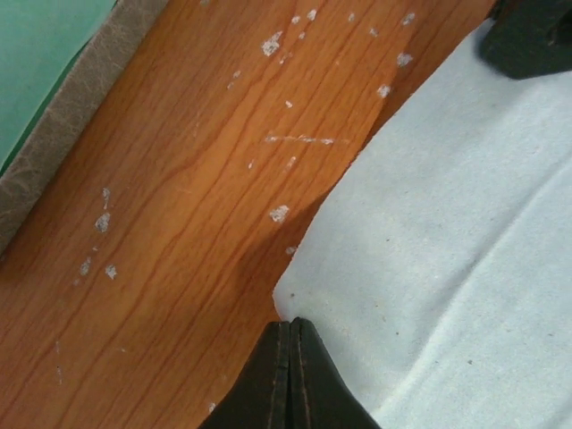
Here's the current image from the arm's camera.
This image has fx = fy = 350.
Quick one: depth of the spot at pixel (316, 398)? Tell me briefly.
Roughly 56 mm.

Quick one: depth of the spot at pixel (541, 387)? Tell me briefly.
Roughly 98 mm.

Quick one: depth of the spot at pixel (406, 68)? Tell me briefly.
Roughly 113 mm.

Quick one: depth of the spot at pixel (126, 86)? Tell me briefly.
Roughly 118 mm.

Quick one: depth of the spot at pixel (452, 153)? Tell me briefly.
Roughly 97 mm.

Quick one: depth of the spot at pixel (186, 201)? Tell me briefly.
Roughly 116 mm.

The spot at pixel (151, 24): more than 200 mm from the lens or not?
No

Distance of the spot at pixel (186, 201) relative to the spot at pixel (452, 153)? Tell me briefly.
That's roughly 83 mm.

